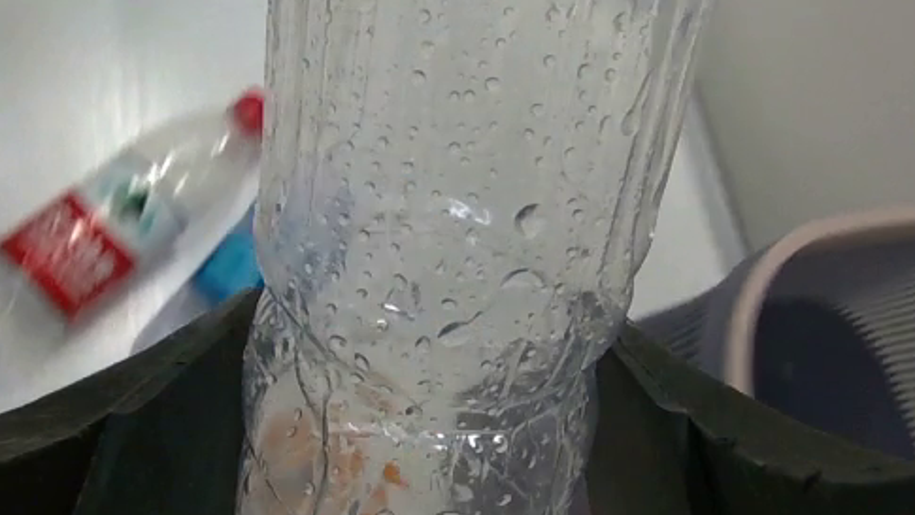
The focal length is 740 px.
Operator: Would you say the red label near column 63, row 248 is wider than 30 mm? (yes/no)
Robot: Yes.
